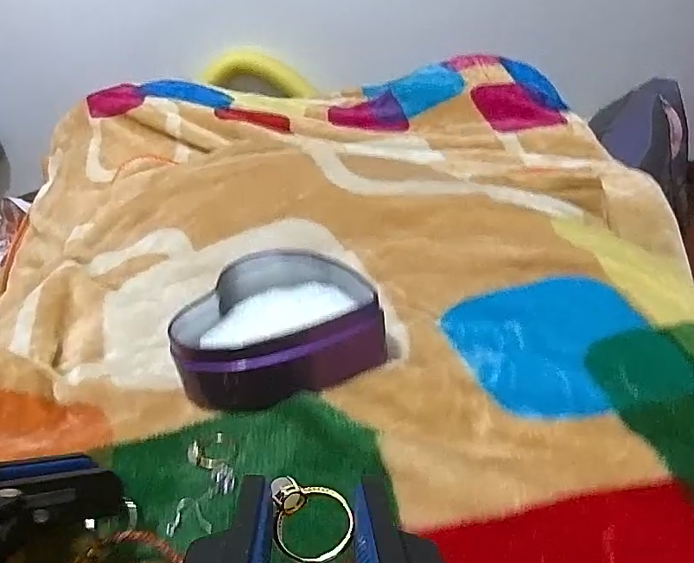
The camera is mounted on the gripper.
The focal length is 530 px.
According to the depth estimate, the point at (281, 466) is 20.4 cm from the camera.
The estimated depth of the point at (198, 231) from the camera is 38.1 cm.
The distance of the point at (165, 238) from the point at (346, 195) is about 13.8 cm.
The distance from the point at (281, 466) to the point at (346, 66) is 139.2 cm.
